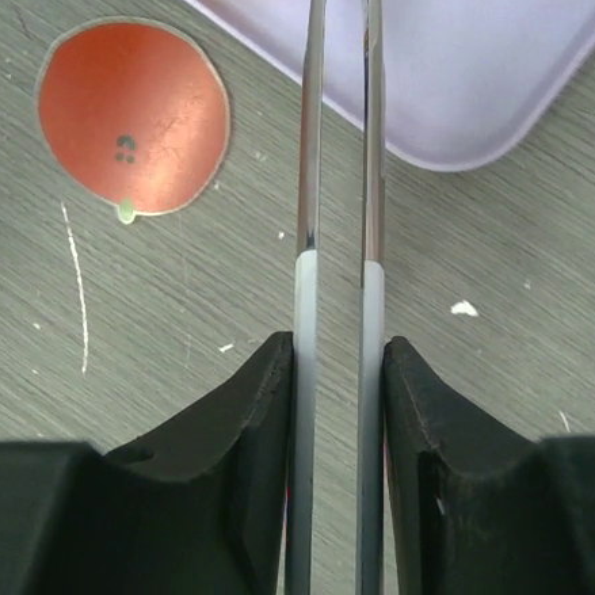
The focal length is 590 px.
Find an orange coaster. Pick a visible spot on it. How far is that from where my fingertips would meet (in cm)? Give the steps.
Where the fingertips would meet: at (336, 348), depth ≈ 14.9 cm
Orange coaster: at (133, 94), depth ≈ 24.7 cm
Ahead = object depth − fingertip depth = 24.7 − 14.9 = 9.8 cm
Right of the fingertips ≈ -8.8 cm
Down from the fingertips ≈ -9.5 cm
Total distance = √(ahead² + right² + down²) = √(9.8² + (-8.8)² + (-9.5)²) = 16.2 cm
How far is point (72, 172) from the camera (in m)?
0.258
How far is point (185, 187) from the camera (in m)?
0.252
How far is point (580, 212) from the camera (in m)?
0.230
